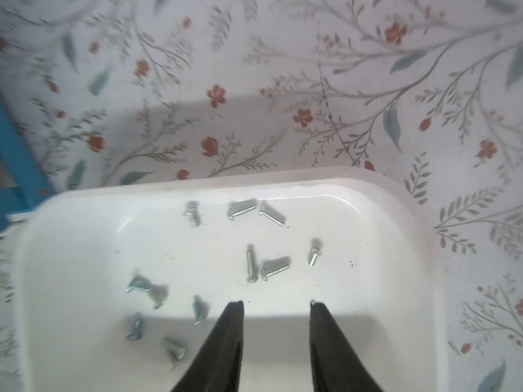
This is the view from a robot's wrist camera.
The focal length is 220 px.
Q1. In which lateral direction, left or right, does the plain white plastic storage box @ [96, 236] sit relative to the gripper?
(A) right
(B) left
A1. B

Q2. How far does the hand have to reach forward to get level with the plain white plastic storage box?
(A) 3.1 inches
(B) 1.5 inches
A2. A

Q3. need to line the fingers up with the small silver screw @ [200, 317], which way, left or right?
(A) left
(B) right
A3. A

